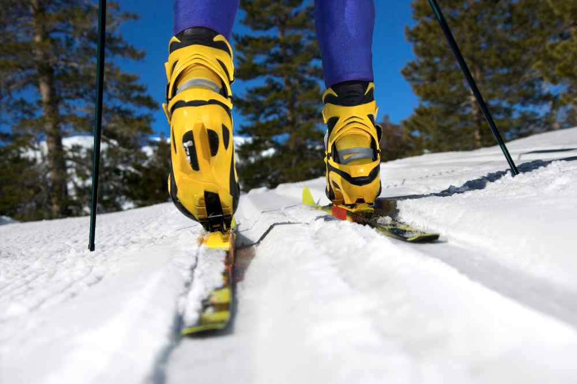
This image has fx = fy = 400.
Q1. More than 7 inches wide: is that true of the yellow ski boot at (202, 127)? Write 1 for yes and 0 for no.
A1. 0

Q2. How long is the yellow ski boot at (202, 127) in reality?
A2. About 12.2 inches.

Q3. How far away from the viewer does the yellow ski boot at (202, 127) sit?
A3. About 23.2 inches.

